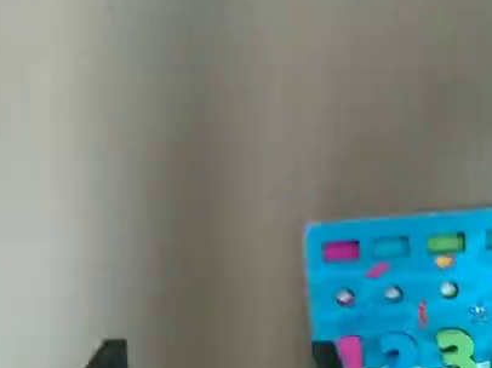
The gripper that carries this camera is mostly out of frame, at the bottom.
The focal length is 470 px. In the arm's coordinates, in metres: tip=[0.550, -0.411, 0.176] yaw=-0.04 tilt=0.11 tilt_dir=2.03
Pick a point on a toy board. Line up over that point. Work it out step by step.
Toy board: pixel (474, 333)
Spot straight below the gripper: (251, 268)
Error right in the picture ≈ 0.155 m
Error up in the picture ≈ -0.043 m
Picture right, in the arm's axes = (cos(yaw), sin(yaw)) = (cos(-0.04), sin(-0.04)) = (0.999, -0.040)
Picture up, in the arm's axes = (-sin(yaw), cos(yaw)) = (0.040, 0.999)
Move = error right · picture right + error up · picture up = 0.155 · (0.999, -0.040) + (-0.043) · (0.040, 0.999) = (0.153, -0.049) m
New position = tip + move = (0.550, -0.411) + (0.153, -0.049) = (0.703, -0.460) m
Distance to move = √(0.153² + (-0.049)²) = 0.161 m
Already lined up (within 0.02 m)? 0.161 ≥ 0.02, so no
